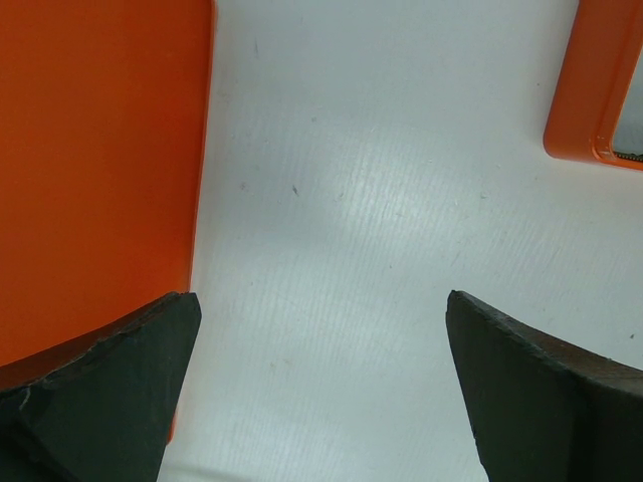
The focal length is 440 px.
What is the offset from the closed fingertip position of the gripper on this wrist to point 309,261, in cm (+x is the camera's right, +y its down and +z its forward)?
(-0.7, -0.5, 15.7)

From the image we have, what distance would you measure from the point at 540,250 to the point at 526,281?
2.5cm

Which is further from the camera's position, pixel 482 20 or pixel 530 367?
pixel 482 20

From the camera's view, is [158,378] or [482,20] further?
[482,20]

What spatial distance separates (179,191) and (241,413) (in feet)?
0.57

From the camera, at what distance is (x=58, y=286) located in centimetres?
28.9

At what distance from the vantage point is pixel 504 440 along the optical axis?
100mm

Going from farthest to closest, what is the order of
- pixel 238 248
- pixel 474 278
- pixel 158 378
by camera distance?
pixel 474 278 > pixel 238 248 > pixel 158 378

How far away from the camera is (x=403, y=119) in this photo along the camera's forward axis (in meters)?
0.29

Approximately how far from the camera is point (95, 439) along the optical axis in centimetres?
8.5

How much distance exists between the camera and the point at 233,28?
264 mm

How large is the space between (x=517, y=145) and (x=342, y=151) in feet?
0.41

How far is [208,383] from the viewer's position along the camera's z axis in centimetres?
32.1

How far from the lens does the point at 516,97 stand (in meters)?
0.29

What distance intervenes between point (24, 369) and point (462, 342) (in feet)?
0.36

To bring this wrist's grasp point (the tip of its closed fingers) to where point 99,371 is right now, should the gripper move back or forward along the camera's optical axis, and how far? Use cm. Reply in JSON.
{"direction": "back", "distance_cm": 6.3}

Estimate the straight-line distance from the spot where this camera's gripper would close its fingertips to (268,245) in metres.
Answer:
0.16

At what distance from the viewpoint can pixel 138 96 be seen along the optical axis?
266 millimetres

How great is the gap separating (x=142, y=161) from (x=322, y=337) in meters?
0.17

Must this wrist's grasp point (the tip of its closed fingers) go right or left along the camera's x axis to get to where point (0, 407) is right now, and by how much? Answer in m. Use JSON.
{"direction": "left", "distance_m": 0.044}

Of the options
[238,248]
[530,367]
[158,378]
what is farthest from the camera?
[238,248]

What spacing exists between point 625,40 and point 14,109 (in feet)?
1.17

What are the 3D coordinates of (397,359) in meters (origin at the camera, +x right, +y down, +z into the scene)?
(0.058, 0.091, 0.334)

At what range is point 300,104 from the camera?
0.917 ft

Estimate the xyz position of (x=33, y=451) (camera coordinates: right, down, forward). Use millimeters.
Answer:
(-45, 33, 68)

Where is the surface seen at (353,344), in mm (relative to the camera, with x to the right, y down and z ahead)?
(24, 78, 326)

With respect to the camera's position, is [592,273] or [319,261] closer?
[319,261]
